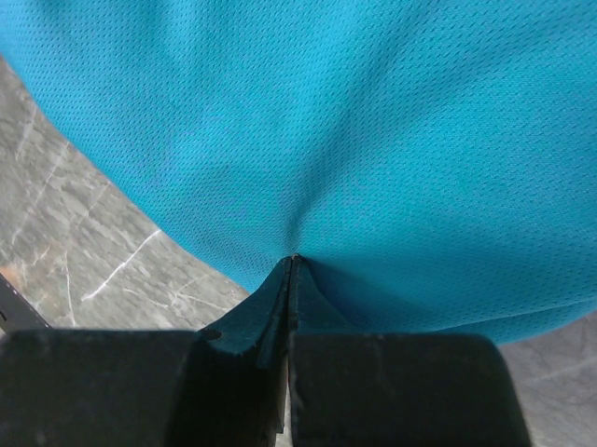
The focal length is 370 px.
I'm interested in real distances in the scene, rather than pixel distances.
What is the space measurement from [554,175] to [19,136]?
0.974 ft

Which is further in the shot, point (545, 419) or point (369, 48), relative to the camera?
point (545, 419)

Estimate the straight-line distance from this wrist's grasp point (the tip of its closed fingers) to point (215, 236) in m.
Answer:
0.034

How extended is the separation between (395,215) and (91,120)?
0.381 feet

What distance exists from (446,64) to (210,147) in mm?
81

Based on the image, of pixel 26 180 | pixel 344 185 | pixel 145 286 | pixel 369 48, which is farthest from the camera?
pixel 26 180

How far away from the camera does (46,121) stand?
8.53 inches

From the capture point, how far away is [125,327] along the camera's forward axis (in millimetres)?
279

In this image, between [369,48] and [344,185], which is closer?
[369,48]

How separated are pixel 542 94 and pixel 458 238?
0.044m

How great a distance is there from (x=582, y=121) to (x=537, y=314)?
58 millimetres

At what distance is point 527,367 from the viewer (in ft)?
0.410

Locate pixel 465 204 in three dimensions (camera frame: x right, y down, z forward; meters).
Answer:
(0.047, -0.005, 0.107)

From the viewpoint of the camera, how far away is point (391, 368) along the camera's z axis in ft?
0.104

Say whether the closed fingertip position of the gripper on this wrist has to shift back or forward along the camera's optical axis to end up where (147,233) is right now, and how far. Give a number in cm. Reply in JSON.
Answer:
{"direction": "forward", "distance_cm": 6.0}

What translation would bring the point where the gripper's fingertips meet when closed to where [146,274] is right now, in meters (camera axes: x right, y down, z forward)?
(-0.094, 0.015, 0.080)

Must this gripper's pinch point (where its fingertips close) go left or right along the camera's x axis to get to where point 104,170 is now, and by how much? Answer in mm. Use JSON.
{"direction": "left", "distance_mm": 75}

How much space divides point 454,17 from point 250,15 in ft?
0.195

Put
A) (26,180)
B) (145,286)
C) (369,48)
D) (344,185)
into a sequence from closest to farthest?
(369,48), (344,185), (145,286), (26,180)

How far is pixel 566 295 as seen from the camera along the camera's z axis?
0.104 m

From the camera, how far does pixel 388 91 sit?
0.342 ft

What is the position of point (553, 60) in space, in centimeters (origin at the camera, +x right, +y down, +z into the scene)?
(5.9, -3.8, 8.6)

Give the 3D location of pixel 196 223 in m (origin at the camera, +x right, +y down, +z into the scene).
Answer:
(-0.044, 0.001, 0.148)

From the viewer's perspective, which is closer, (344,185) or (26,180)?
(344,185)

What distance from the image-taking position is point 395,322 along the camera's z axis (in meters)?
0.135

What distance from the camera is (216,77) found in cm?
12.3

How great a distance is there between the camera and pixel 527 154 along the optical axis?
0.096m
